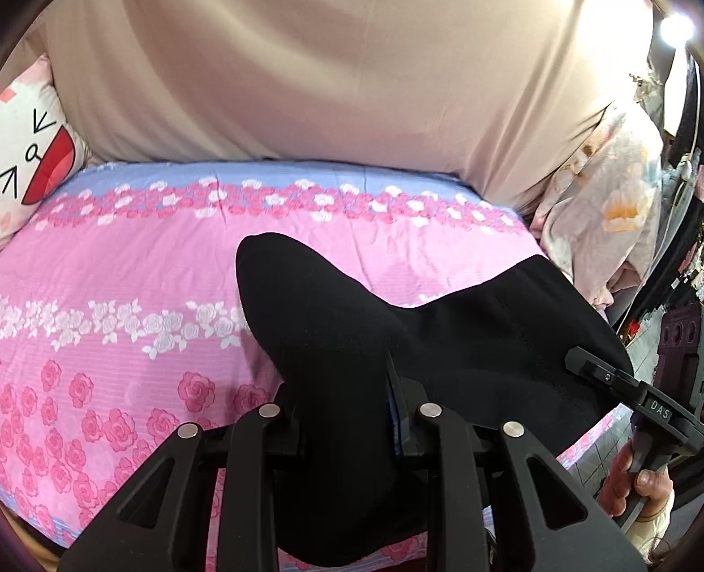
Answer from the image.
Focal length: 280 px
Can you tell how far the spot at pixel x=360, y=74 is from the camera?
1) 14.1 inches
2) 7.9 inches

1

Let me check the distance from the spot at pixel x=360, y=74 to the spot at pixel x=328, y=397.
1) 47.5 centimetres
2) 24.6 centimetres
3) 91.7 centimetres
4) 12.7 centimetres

1

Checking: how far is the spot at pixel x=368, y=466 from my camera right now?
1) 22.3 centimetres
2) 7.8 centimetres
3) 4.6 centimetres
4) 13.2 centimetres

2

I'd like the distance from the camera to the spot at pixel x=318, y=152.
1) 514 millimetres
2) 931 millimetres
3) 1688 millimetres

1

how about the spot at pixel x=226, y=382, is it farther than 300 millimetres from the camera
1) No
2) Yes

1

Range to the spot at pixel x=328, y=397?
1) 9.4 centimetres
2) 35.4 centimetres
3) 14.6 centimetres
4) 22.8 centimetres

1

